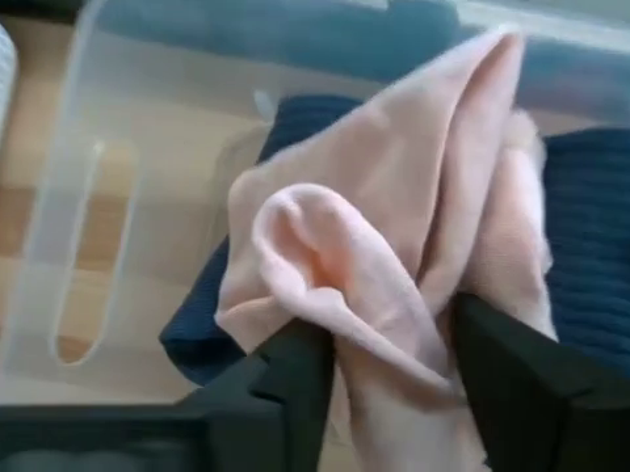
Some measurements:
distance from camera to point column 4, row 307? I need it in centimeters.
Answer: ~17.4 cm.
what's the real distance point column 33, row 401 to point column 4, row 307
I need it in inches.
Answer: ~1.5 in.
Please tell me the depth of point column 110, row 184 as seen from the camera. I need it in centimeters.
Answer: ~17.7 cm.
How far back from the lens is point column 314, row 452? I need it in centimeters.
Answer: ~7.8 cm.
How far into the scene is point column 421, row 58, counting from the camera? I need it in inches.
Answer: ~6.7 in.
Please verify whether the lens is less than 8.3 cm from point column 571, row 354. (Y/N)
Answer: Y.
